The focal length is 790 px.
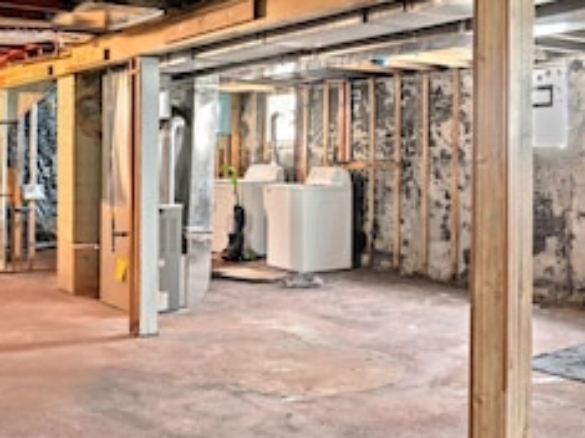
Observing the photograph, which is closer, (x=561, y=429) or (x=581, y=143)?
(x=561, y=429)

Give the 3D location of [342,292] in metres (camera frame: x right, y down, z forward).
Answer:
(0.44, 0.65, 7.02)

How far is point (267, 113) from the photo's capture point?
9596 mm

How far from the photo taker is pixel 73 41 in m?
5.77

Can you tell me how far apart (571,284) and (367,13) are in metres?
3.57

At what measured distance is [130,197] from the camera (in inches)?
208

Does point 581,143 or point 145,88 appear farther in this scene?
point 581,143

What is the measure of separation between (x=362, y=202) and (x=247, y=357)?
3.97 m

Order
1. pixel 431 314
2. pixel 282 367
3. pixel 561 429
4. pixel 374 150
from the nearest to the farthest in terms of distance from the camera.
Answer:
pixel 561 429 < pixel 282 367 < pixel 431 314 < pixel 374 150

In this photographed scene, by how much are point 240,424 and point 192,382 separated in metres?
0.73

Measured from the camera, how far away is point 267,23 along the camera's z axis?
13.3ft

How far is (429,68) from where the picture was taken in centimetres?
742

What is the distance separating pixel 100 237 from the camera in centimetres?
666

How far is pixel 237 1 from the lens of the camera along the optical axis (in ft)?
13.7

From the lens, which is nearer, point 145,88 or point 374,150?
point 145,88

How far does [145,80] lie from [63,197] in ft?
7.44

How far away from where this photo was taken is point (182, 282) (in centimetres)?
617

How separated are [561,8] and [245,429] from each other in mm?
2452

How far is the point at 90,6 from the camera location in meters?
4.82

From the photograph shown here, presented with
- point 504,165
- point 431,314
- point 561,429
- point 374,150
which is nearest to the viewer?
point 504,165

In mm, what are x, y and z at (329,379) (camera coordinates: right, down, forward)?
(199, 860, 4257)

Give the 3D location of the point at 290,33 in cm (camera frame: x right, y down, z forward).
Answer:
(-2, -107, 452)

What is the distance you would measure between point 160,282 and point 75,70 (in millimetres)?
1933
